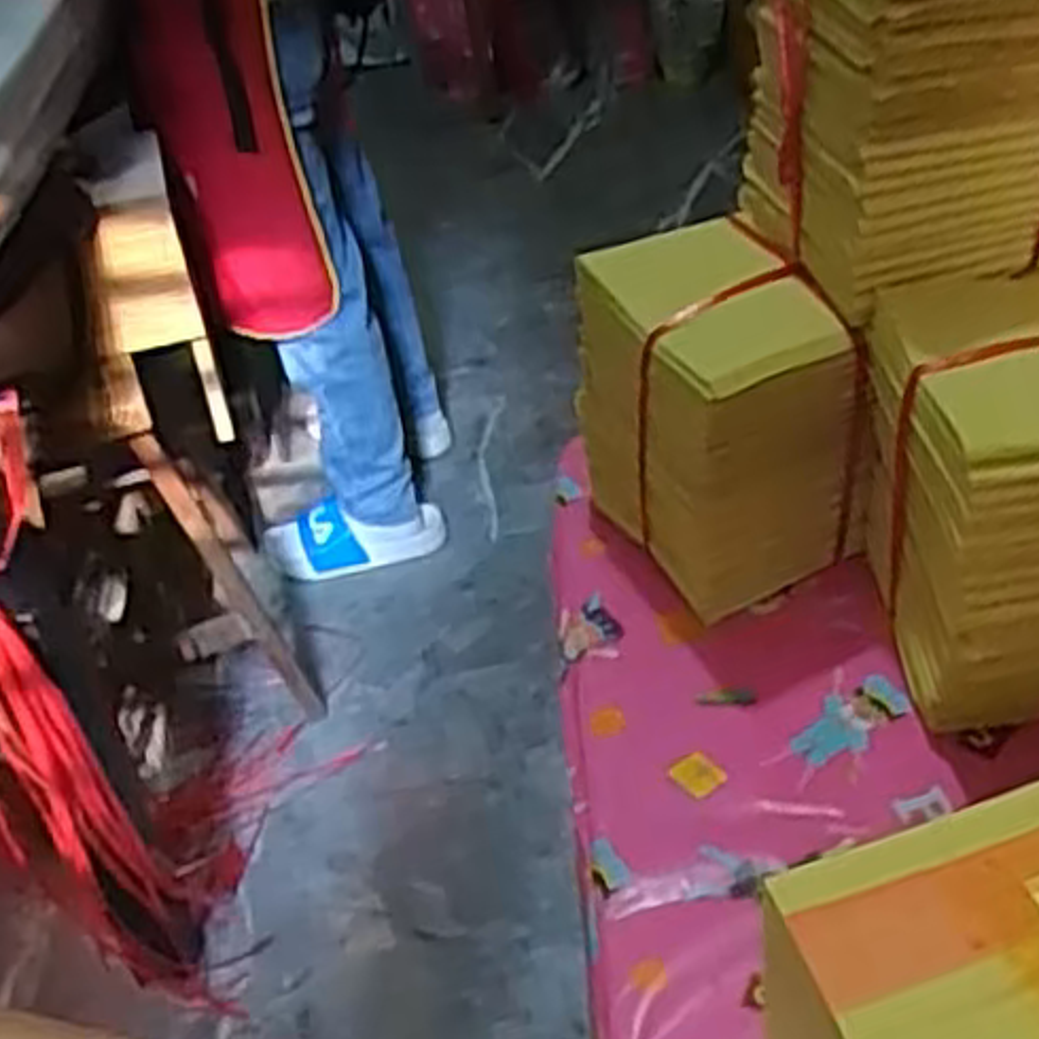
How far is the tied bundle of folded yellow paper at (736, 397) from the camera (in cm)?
65.0
